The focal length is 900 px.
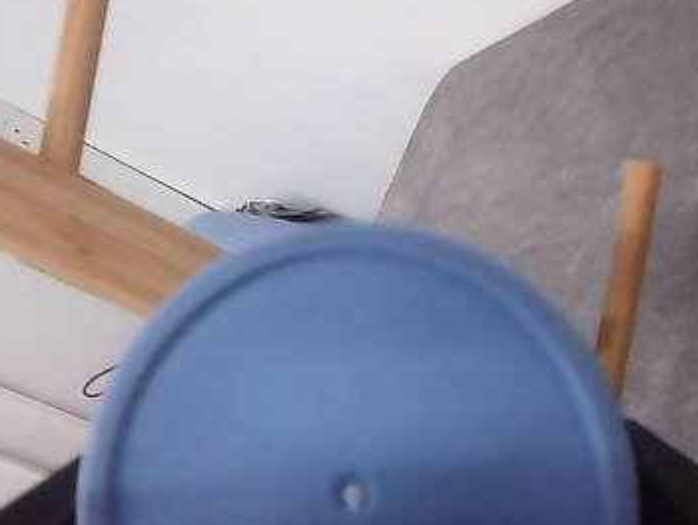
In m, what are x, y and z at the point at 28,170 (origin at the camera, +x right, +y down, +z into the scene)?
(-0.075, -0.022, 0.214)

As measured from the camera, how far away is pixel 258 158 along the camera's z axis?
124.3cm

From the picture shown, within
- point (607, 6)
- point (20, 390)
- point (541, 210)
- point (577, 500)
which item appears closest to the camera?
point (577, 500)

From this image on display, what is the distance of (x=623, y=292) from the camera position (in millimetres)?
258

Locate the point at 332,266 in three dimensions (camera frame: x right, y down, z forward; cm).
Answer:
(-0.2, 0.0, 9.3)

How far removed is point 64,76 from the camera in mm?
224

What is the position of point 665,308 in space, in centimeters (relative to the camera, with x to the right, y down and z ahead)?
(17.3, 2.5, 49.1)

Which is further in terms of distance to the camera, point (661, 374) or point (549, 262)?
point (549, 262)

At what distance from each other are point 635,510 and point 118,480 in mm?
52

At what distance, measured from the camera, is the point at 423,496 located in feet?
0.292

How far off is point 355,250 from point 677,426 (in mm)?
393

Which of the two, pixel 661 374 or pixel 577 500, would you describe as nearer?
pixel 577 500

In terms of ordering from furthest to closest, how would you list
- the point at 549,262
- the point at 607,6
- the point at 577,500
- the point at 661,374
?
the point at 607,6 → the point at 549,262 → the point at 661,374 → the point at 577,500

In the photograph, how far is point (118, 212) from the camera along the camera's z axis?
0.727ft

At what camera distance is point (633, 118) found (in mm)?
612

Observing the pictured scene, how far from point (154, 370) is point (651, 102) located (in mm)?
567

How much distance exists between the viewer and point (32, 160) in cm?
21.6

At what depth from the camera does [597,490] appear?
88mm

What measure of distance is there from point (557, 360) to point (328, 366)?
0.023 m

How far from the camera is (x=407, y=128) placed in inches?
41.82

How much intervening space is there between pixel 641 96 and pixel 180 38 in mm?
598

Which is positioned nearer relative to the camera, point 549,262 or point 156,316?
point 156,316

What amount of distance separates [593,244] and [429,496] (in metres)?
0.520
